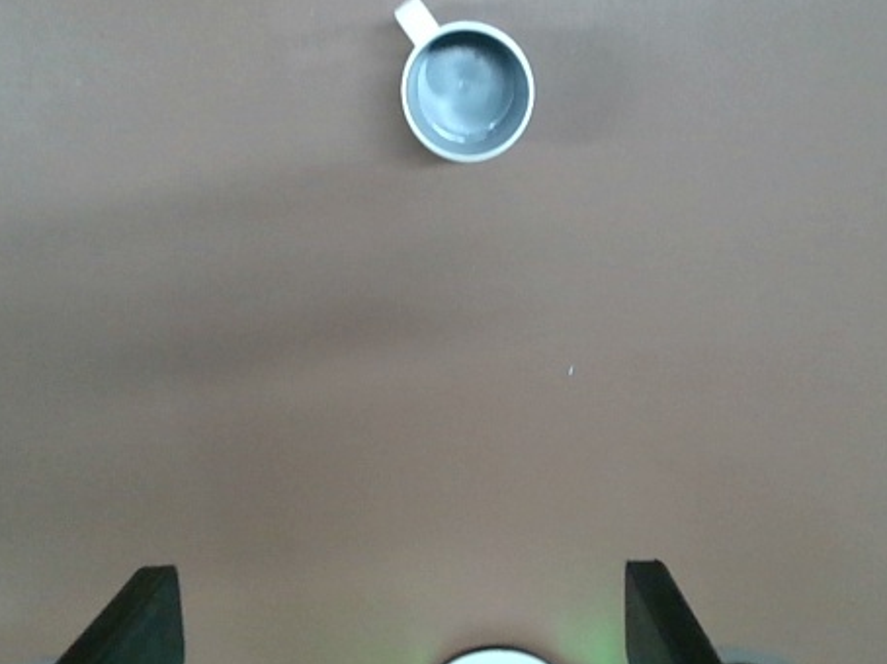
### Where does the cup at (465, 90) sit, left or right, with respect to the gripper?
right

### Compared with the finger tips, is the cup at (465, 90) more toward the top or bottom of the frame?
top

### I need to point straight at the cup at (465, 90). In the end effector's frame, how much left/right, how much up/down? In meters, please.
right: 0.022 meters; up: 0.166 meters

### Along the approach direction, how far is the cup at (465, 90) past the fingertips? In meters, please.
0.411 meters

